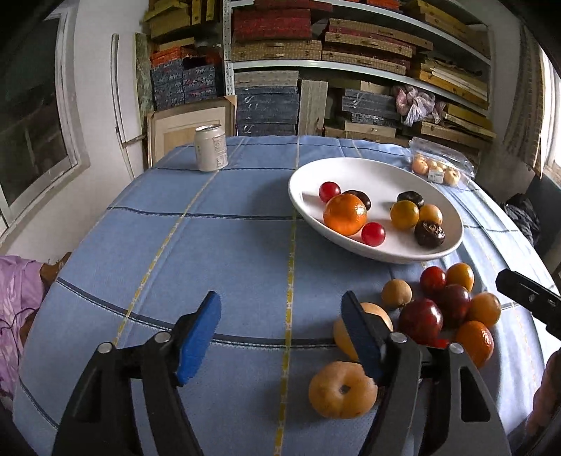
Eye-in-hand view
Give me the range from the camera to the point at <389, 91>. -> 106.1 cm
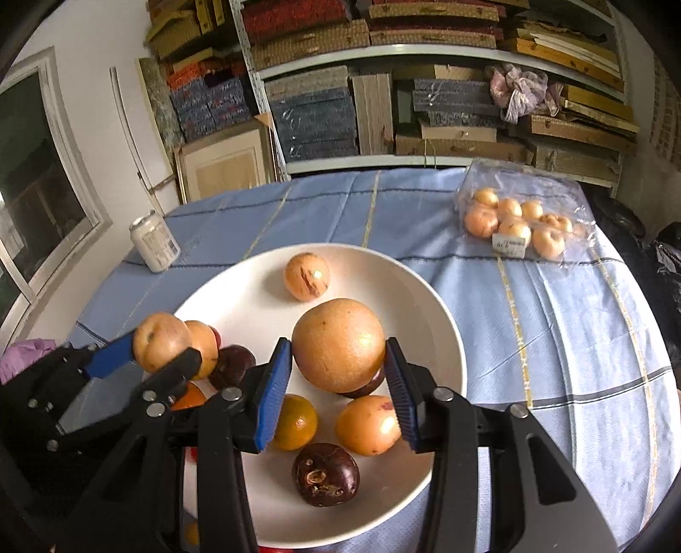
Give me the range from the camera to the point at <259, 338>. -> 22.4 cm
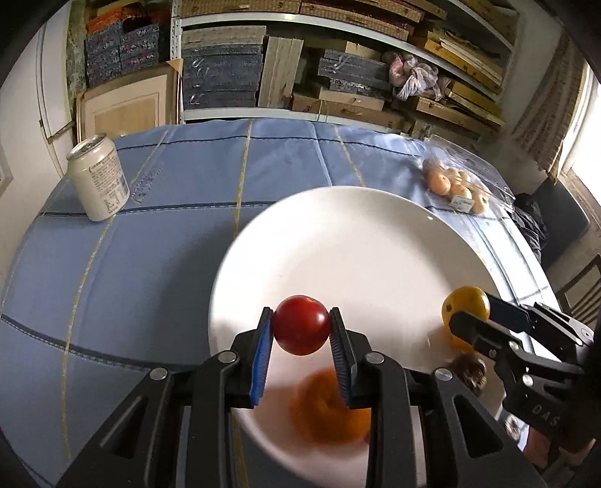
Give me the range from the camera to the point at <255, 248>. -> 16.6 cm
